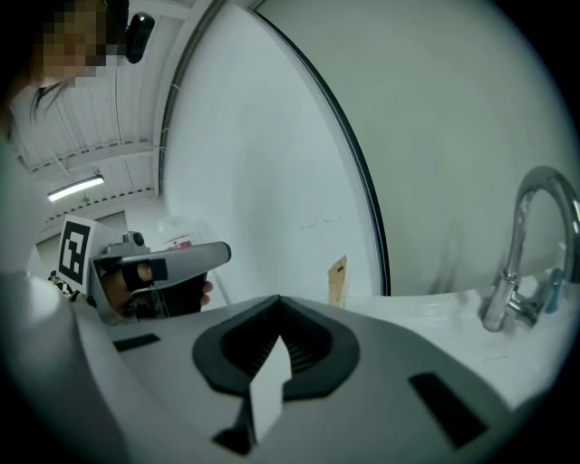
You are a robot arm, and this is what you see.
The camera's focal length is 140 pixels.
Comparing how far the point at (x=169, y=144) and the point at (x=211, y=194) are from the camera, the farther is the point at (x=169, y=144).
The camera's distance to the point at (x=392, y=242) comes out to 13 inches.
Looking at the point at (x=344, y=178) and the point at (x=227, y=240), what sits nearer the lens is the point at (x=344, y=178).
